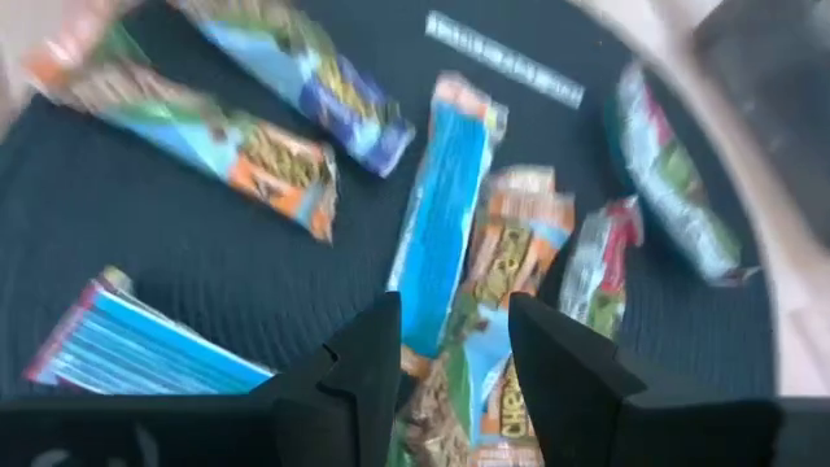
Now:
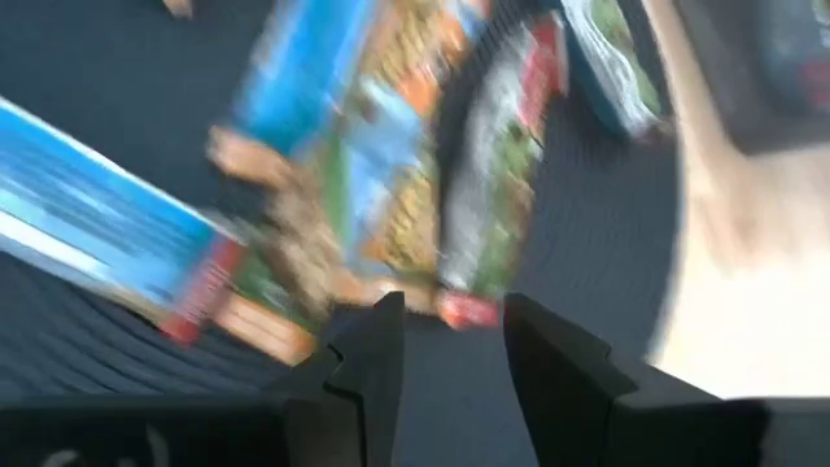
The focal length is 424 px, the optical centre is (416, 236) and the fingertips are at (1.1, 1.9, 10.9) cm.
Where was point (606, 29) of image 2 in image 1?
[678, 189]
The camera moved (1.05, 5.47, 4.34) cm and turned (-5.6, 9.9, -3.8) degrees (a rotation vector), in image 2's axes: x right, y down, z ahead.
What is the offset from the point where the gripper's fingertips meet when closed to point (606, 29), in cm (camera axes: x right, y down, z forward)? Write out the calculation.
Match in image 1: (678, 189)
Lens distortion: small
With the camera's turn undone = (678, 189) rotated by (5.6, -9.9, 3.8) degrees = (592, 166)
Disparity in y = 166 - 29 = 137 px
Pixels from centre = 166 - 236 = -70 px
Depth = (focal length * move down - pixels from centre * move ahead) / disparity = (424 * 5.47 - (-70) * 4.34) / 137 = (2319.28 - (-303.8)) / 137 = 2623.08 / 137 = 19.1 cm
Right of the camera = (x - centre x) * depth / focal length = (606 - 416) * 19.1 / 424 = 8.6 cm
Down from the camera = (y - centre y) * depth / focal length = (29 - 236) * 19.1 / 424 = -9.3 cm
From the fingertips = (right, down, depth) - fingertips = (8.6, -9.3, 19.1) - (1.1, 1.9, 10.9) = (7.5, -11.2, 8.2) cm
Between the fingers? no
